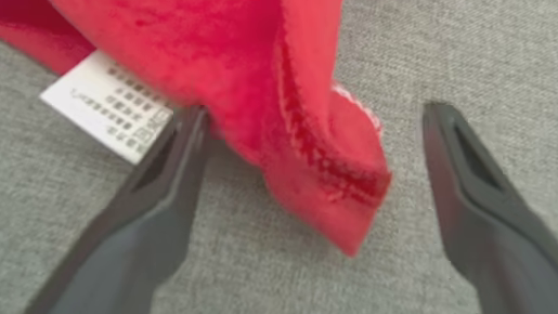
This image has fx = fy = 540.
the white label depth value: 0.11 m
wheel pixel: No wheel in view
